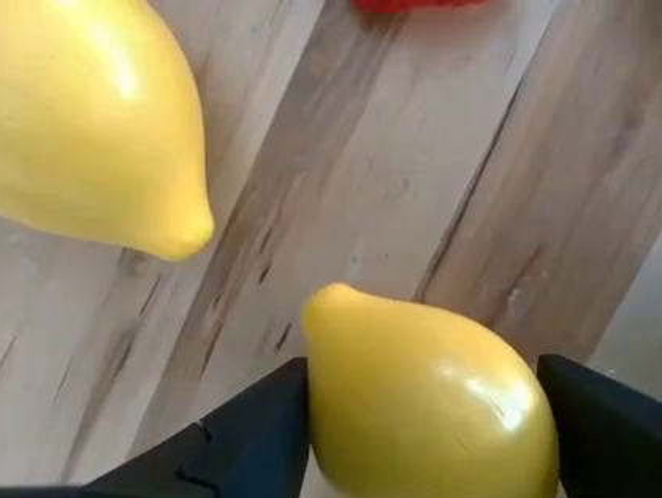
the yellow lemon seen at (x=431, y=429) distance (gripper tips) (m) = 0.03
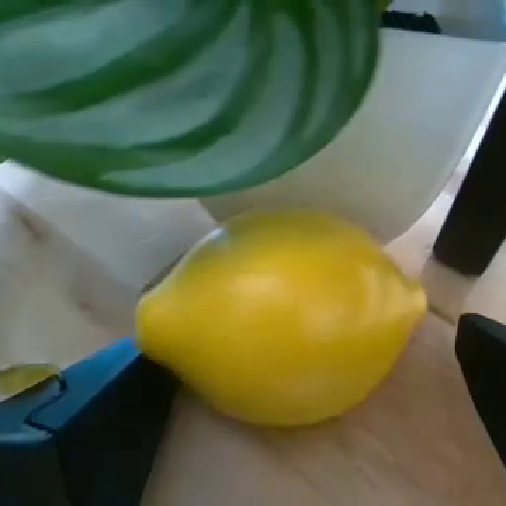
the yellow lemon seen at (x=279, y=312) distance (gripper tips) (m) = 0.04
